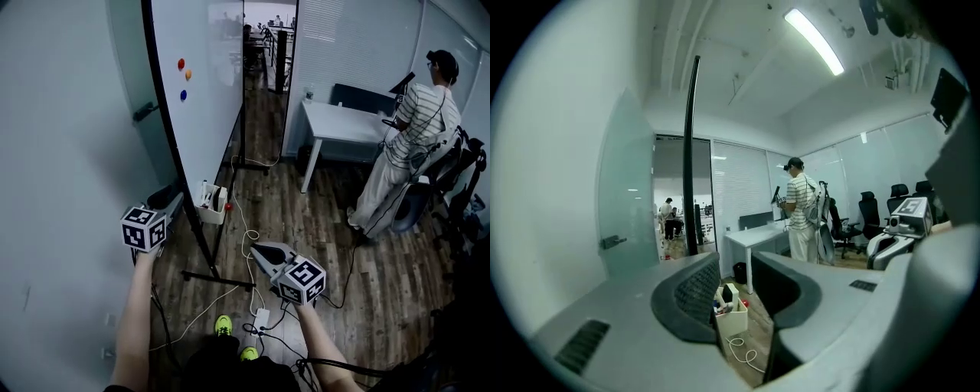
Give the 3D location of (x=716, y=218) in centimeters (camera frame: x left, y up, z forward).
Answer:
(25.9, -37.4, 173.7)

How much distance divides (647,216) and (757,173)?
1.916 m

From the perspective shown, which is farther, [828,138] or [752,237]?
[828,138]

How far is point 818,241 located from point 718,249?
137.8cm

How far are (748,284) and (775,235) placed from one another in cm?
75.4

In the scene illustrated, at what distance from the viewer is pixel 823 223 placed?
1088 millimetres

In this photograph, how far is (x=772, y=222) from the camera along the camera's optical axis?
224.4cm

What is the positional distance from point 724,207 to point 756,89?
257.0 centimetres

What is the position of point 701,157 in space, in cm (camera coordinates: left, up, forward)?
(54.4, 62.6, 186.4)

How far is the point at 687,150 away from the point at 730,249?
6.045 ft

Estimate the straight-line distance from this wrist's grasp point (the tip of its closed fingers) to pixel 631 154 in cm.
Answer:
135.4

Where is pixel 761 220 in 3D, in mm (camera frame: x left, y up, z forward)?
(-520, -491, 2123)

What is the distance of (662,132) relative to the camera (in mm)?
1438

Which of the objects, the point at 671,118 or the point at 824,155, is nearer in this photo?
the point at 671,118

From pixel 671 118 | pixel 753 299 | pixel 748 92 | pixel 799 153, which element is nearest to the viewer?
pixel 753 299

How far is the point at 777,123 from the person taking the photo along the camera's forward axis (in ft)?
8.962

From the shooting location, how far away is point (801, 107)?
2.472 m

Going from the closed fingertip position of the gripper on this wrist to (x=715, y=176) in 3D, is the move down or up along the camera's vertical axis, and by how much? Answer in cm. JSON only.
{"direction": "up", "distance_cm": 34.9}

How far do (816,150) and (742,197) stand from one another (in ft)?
7.512

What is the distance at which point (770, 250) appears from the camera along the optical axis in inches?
86.16

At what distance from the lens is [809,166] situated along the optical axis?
267.7 centimetres

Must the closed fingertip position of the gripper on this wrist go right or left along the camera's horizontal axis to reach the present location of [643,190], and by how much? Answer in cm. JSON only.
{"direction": "left", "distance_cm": 105.1}

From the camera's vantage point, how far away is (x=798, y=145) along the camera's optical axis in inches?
110.99

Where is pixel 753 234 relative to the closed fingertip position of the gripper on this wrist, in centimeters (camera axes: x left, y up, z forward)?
(-28.4, -53.1, 152.4)

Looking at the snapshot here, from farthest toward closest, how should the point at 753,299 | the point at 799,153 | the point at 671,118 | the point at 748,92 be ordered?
the point at 799,153, the point at 748,92, the point at 671,118, the point at 753,299

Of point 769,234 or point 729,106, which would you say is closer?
point 769,234

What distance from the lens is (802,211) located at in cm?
117.3
